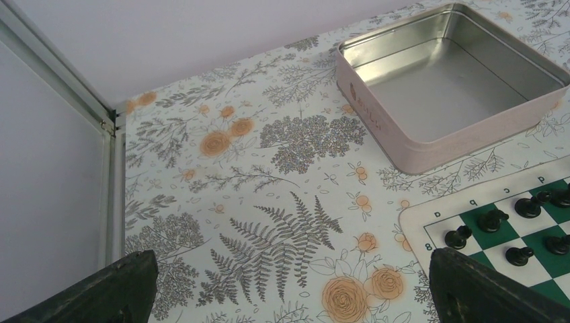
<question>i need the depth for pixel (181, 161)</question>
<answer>14.5 inches</answer>
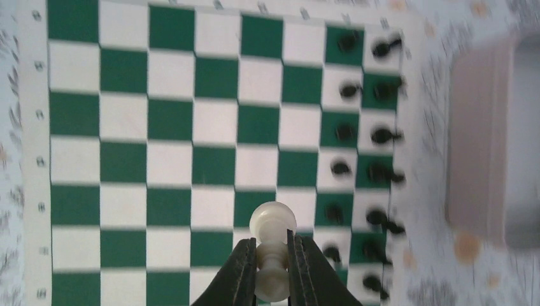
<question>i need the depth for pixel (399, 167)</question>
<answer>10.3 inches</answer>
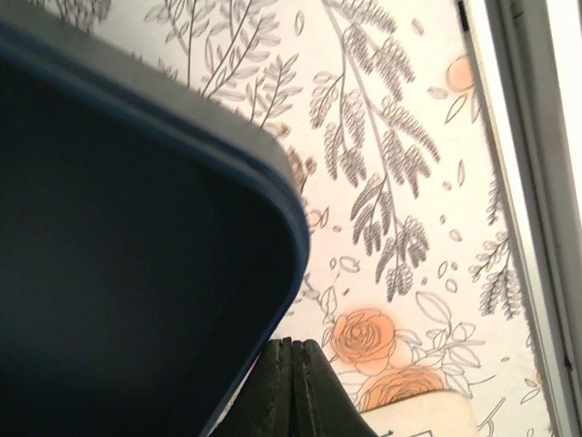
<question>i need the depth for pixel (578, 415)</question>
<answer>7.5 inches</answer>
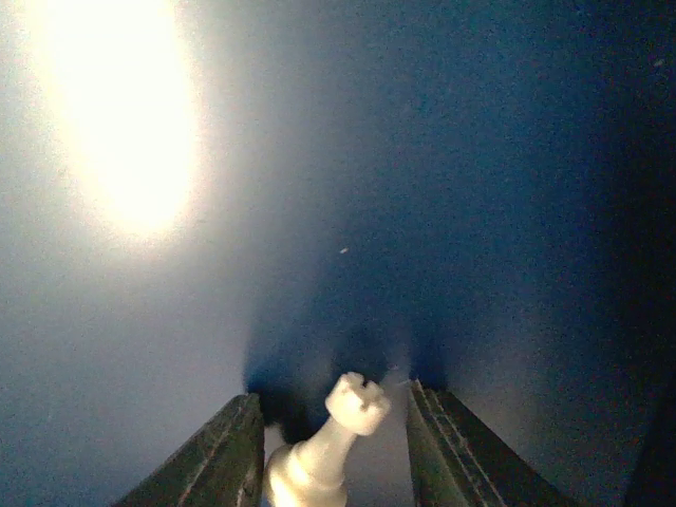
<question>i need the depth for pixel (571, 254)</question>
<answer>3.2 inches</answer>
